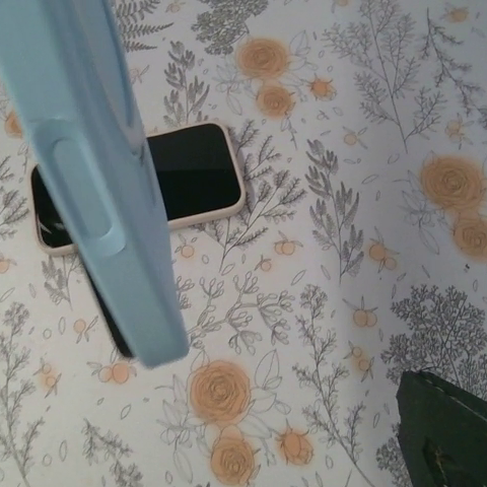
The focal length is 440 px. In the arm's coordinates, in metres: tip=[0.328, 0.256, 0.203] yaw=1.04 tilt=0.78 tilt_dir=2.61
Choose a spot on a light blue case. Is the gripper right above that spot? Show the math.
Light blue case: pixel (53, 41)
Where the gripper would land: (197, 401)
Error right in the picture ≈ -0.022 m
Error up in the picture ≈ 0.053 m
Picture right, in the arm's axes = (cos(yaw), sin(yaw)) = (cos(1.04), sin(1.04)) = (0.506, 0.862)
Picture up, in the arm's axes = (-sin(yaw), cos(yaw)) = (-0.862, 0.506)
Move = error right × picture right + error up × picture up = -0.022 × (0.506, 0.862) + 0.053 × (-0.862, 0.506) = (-0.057, 0.008) m
New position = tip + move = (0.328, 0.256) + (-0.057, 0.008) = (0.271, 0.264) m
Distance to move = √((-0.057)² + 0.008²) = 0.058 m
Lined up (within 0.02 m)? 0.058 ≥ 0.02, so no
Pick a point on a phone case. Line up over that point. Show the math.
Phone case: pixel (206, 217)
Where the gripper would land: (197, 401)
Error right in the picture ≈ 0.007 m
Error up in the picture ≈ 0.121 m
Picture right, in the arm's axes = (cos(yaw), sin(yaw)) = (cos(1.04), sin(1.04)) = (0.506, 0.862)
Picture up, in the arm's axes = (-sin(yaw), cos(yaw)) = (-0.862, 0.506)
Move = error right × picture right + error up × picture up = 0.007 × (0.506, 0.862) + 0.121 × (-0.862, 0.506) = (-0.101, 0.067) m
New position = tip + move = (0.328, 0.256) + (-0.101, 0.067) = (0.227, 0.323) m
Distance to move = √((-0.101)² + 0.067²) = 0.121 m
Lined up before moving (within 0.02 m)? 0.121 ≥ 0.02, so no
